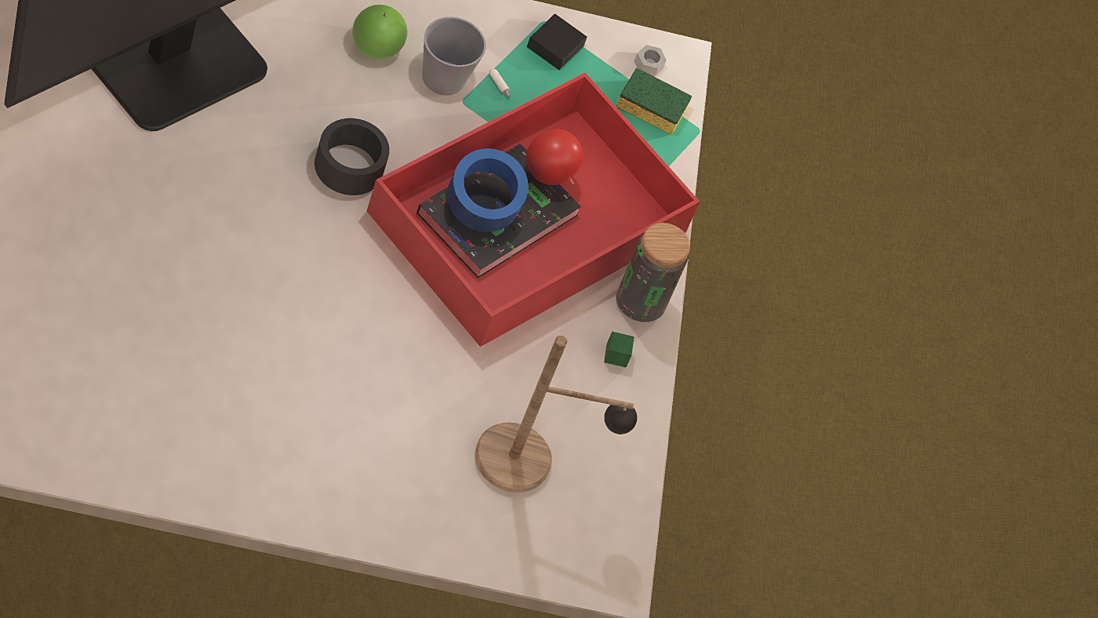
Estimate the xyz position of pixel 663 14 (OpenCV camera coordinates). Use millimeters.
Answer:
(207, -531, 5785)

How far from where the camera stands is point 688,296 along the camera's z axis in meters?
5.45

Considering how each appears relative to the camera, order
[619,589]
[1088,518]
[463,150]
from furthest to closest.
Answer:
[1088,518], [463,150], [619,589]

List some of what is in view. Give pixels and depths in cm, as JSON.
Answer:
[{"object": "cup", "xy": [451, 54], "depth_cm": 461.6}]

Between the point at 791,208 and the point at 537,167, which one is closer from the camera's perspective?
the point at 537,167

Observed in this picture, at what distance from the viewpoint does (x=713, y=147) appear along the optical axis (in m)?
5.64

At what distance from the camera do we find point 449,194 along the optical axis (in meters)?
4.44

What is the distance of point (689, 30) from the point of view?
577.8cm

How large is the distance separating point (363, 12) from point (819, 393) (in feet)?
4.04

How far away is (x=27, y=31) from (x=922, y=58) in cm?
217.2

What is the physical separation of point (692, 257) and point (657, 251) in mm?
1162

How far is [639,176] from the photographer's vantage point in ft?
15.01

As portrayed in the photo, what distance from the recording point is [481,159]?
174.44 inches

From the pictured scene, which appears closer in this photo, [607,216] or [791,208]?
[607,216]

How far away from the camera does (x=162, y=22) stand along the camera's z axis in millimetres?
4394

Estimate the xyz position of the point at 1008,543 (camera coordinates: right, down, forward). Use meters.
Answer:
(0.759, 0.388, 5.309)

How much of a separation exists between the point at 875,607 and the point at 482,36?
48.63 inches

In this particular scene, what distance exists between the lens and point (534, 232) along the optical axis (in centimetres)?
446.3
